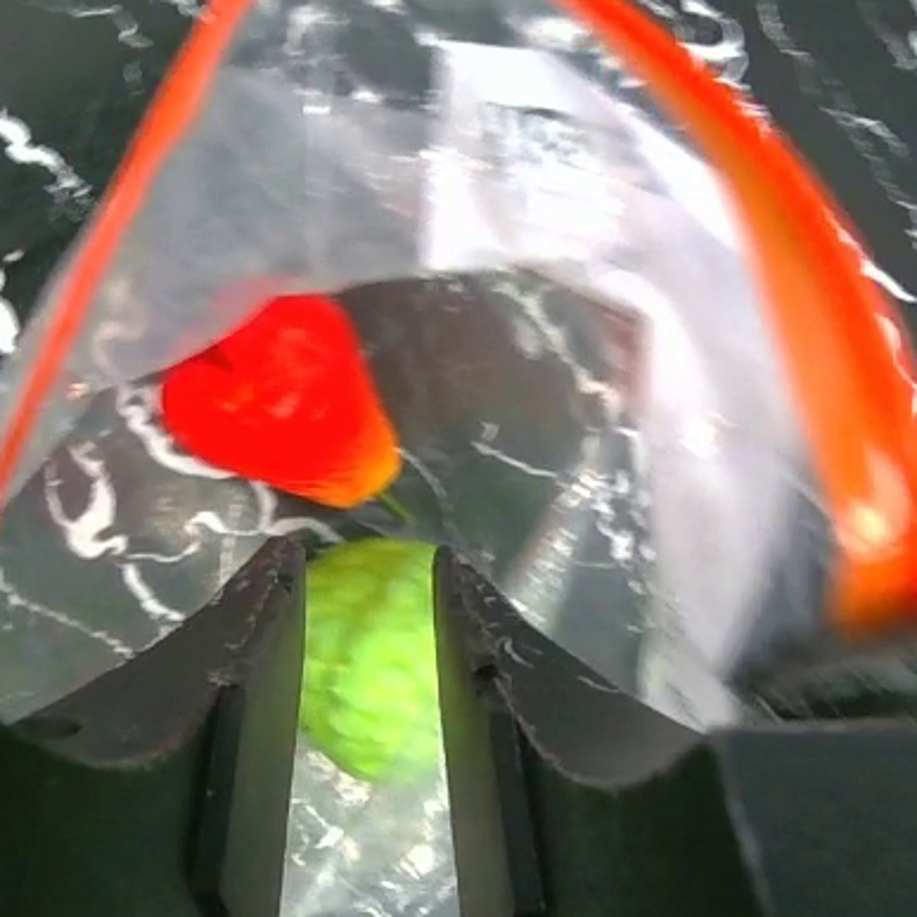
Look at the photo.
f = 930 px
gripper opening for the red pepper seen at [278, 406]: 58mm
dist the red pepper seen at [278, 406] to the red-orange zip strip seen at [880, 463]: 199mm
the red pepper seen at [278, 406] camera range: 273mm
